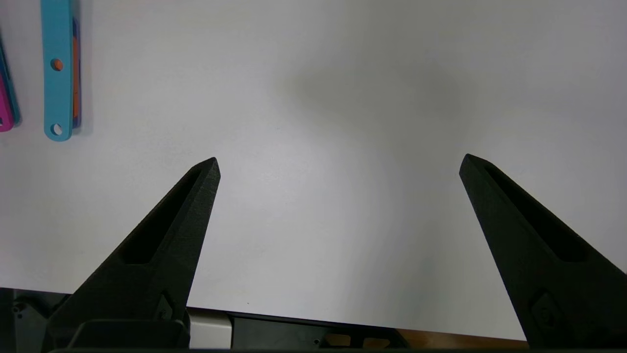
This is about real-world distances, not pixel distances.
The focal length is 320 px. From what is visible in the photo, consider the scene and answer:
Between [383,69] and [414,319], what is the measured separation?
0.236 m

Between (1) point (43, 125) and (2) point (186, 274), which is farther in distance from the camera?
(1) point (43, 125)

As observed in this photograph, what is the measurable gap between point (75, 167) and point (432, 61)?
312mm

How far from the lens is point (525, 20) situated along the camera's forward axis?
0.814ft

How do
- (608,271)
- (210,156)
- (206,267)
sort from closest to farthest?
(608,271) < (210,156) < (206,267)

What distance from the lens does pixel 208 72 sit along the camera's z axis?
0.255 meters

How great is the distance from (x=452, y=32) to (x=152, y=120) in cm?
25.3

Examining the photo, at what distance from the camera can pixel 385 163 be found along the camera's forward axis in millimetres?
273

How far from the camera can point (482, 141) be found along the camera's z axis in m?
0.269

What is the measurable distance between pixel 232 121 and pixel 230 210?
3.06 inches

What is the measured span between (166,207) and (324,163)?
0.609ft

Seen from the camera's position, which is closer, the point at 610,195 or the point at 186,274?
the point at 186,274

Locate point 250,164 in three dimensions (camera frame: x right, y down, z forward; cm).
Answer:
(-5.6, -1.4, 27.3)

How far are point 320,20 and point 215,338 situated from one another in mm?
373

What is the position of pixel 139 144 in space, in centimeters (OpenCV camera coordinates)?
(-14.9, -3.1, 26.8)

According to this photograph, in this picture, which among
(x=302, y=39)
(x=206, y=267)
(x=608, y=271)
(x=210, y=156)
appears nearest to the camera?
(x=608, y=271)

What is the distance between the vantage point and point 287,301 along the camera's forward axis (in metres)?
0.306

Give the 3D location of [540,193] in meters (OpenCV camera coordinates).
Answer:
(0.198, 0.011, 0.280)

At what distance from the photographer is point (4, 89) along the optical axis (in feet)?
0.815

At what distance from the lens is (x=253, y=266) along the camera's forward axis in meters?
0.296

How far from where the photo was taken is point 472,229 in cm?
28.8

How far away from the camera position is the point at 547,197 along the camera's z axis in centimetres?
28.1
